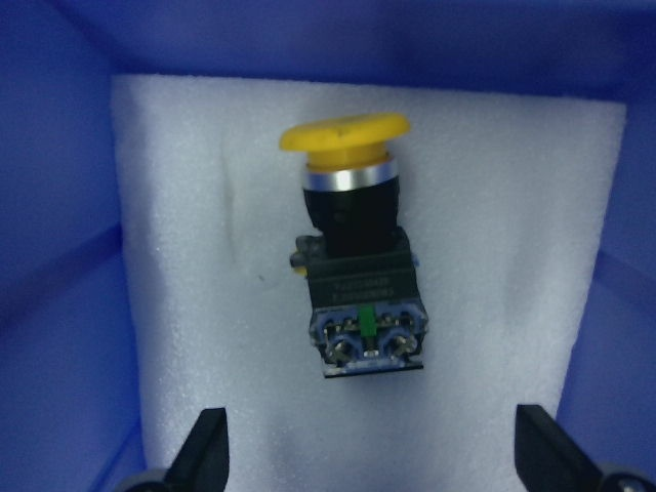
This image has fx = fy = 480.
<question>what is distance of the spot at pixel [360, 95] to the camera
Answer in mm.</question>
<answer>161 mm</answer>
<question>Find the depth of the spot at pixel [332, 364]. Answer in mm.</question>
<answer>160 mm</answer>
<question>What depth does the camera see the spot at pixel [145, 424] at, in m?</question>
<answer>0.194 m</answer>
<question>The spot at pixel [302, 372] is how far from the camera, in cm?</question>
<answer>18.8 cm</answer>
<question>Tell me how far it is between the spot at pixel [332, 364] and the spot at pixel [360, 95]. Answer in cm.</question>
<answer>9.1 cm</answer>
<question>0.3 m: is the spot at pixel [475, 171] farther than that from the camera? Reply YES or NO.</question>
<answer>NO</answer>
